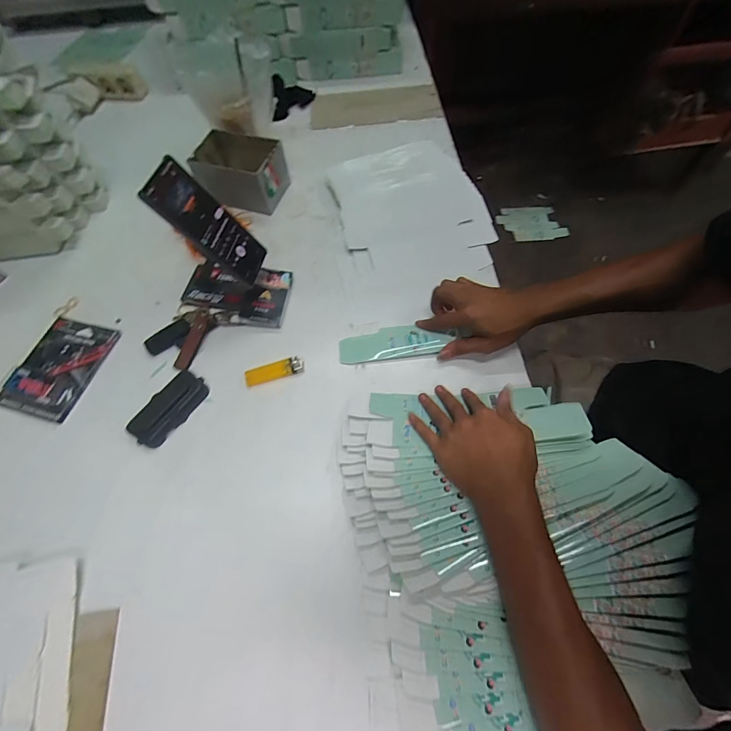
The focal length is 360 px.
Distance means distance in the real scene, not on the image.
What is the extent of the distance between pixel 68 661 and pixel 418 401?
1.536ft

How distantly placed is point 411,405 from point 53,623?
458 millimetres

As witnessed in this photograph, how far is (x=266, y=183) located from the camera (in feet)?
2.060

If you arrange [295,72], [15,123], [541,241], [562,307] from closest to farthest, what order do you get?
[562,307] → [15,123] → [295,72] → [541,241]

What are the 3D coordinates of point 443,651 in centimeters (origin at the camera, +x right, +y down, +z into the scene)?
(7.5, 27.3, 34.4)

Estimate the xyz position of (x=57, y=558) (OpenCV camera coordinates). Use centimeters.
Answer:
(-35.2, 22.0, 41.2)

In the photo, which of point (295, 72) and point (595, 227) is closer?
point (295, 72)

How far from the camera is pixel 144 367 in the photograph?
525mm

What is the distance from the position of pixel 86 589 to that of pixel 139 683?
116 millimetres

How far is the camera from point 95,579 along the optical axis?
0.406 m

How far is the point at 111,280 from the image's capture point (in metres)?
0.612

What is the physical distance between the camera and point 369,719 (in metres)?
0.342

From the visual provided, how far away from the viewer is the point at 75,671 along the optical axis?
37.0 cm

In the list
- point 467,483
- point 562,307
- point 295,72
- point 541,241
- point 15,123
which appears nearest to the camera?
point 467,483

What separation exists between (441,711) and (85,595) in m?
0.390

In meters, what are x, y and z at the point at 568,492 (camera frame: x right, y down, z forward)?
(0.213, 0.134, 0.378)

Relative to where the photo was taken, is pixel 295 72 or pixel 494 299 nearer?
pixel 494 299

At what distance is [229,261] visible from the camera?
1.596ft

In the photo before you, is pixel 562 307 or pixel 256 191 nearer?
pixel 562 307

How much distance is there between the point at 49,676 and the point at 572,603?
0.511 meters

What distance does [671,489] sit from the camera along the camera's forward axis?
375mm

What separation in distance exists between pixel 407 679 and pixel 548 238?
163.0cm

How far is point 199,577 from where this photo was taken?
16.03 inches
